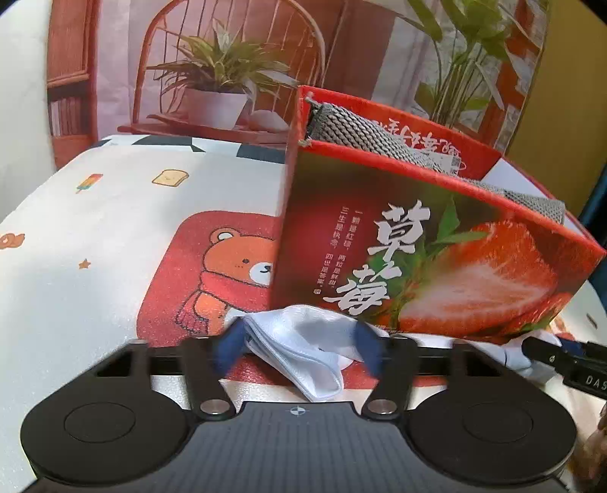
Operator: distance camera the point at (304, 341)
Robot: 14.7 centimeters
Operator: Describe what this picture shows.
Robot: A black gripper reaches toward a white cloth in front of an open red box with strawberry pictures, on a pale surface printed with a cartoon bear, with a backdrop of plants and a wooden chair behind.
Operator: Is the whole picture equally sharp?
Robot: No, parts of the gripper are blurry
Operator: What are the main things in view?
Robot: Strawberry box, white cloth, grey mesh material, bear-print surface, black gripper
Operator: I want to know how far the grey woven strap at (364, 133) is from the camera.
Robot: 15.4 centimeters
